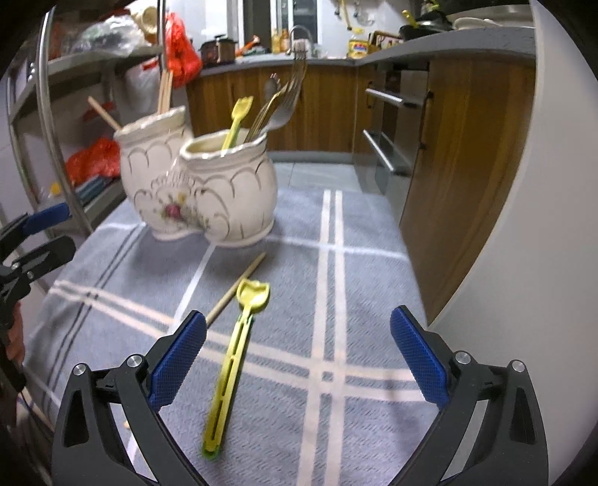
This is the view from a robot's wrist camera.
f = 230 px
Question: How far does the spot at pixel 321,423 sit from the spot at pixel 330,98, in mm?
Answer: I get 1607 mm.

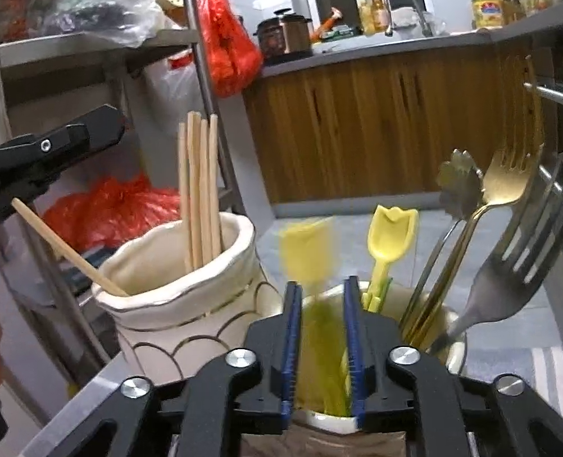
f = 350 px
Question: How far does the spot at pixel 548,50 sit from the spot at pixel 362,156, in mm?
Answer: I get 1002 mm.

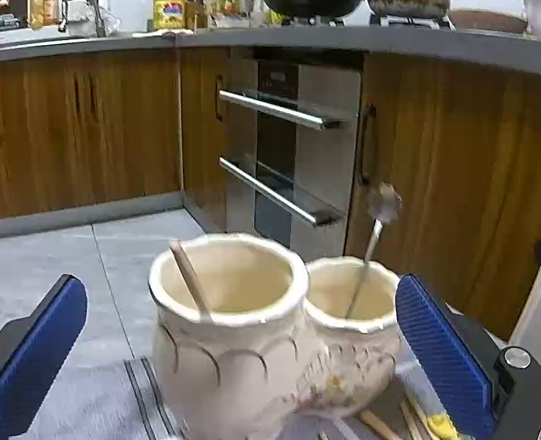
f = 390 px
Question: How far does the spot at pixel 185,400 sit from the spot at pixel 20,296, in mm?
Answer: I get 1175 mm.

